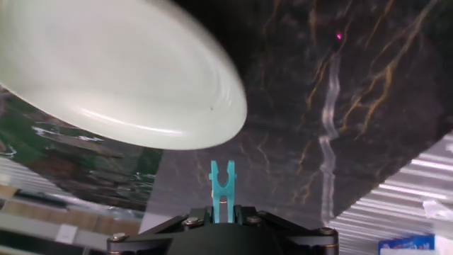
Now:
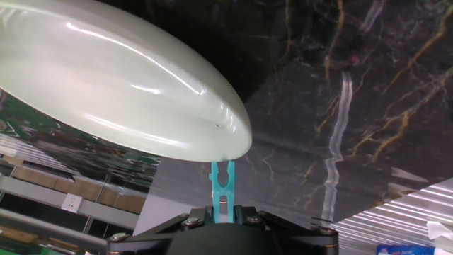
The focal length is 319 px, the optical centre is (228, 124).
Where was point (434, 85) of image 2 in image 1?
[412, 29]
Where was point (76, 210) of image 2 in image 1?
[71, 241]
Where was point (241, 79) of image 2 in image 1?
[232, 50]
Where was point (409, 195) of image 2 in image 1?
[402, 170]
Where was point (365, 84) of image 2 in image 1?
[349, 39]
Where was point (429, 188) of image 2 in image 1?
[420, 157]
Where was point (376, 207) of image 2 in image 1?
[372, 191]
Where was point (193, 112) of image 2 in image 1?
[188, 96]
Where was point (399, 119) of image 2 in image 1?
[383, 76]
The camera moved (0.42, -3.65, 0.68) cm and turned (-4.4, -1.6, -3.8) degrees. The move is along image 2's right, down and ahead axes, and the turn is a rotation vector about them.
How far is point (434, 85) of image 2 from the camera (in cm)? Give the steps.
Match in image 1: (412, 29)
Lens distortion: small
With the camera's turn undone = (412, 29) rotated by (4.4, 1.6, 3.8) degrees = (436, 13)
Parallax in y = 13 - 85 = -72 px
Pixels from centre = 13 - 124 = -111 px
Depth = (focal length * move down - pixels from centre * move ahead) / parallax = (319 * (-3.65) - (-111) * 0.68) / (-72) = (-1164.35 - (-75.48)) / (-72) = -1088.87 / (-72) = 15.1 cm
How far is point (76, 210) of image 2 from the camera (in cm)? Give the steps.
Match in image 1: (71, 241)
Lens distortion: small
With the camera's turn undone = (71, 241) rotated by (4.4, 1.6, 3.8) degrees = (79, 203)
Parallax in y = 203 - 210 = -7 px, too small to triangulate
Depth by eye ≈ 184.3 cm
